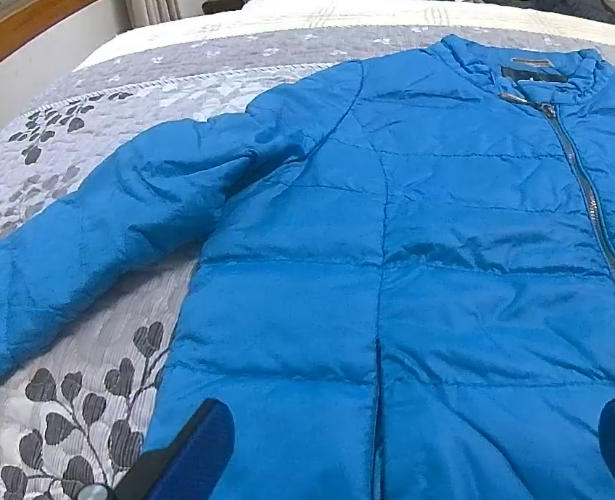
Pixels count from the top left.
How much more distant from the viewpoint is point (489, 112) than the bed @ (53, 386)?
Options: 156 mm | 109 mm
109 mm
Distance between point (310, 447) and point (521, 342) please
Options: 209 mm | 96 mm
96 mm
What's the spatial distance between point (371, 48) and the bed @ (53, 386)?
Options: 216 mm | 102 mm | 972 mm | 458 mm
458 mm
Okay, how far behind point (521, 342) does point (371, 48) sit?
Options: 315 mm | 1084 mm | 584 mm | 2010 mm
315 mm
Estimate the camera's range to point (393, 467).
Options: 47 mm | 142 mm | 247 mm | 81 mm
142 mm
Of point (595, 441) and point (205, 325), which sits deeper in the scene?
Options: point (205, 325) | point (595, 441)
point (205, 325)
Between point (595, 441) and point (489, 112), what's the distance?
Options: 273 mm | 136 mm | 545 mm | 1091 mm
273 mm
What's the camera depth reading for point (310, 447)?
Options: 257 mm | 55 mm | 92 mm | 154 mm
154 mm
